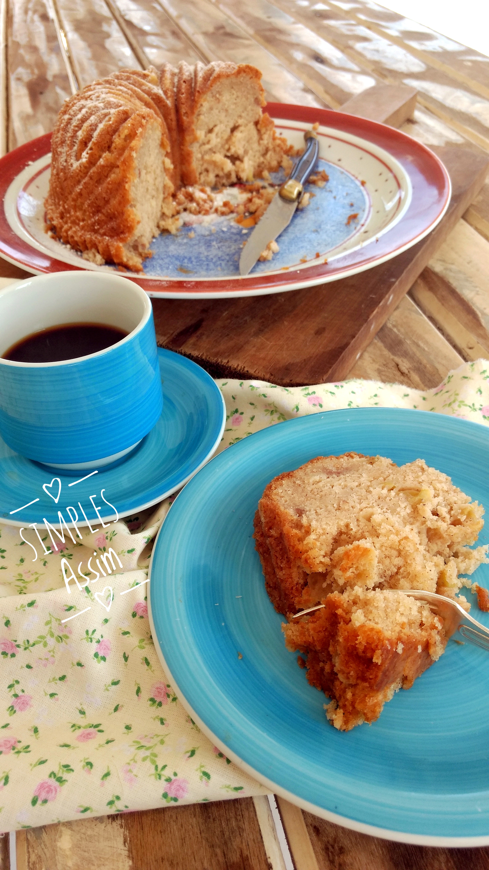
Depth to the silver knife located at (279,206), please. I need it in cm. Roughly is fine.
55 cm
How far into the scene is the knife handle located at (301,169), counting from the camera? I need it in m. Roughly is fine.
0.58 m
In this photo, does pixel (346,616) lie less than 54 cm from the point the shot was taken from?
yes
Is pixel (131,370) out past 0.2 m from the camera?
yes
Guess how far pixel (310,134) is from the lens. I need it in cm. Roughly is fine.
61 cm
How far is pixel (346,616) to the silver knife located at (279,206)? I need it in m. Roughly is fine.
0.32 m
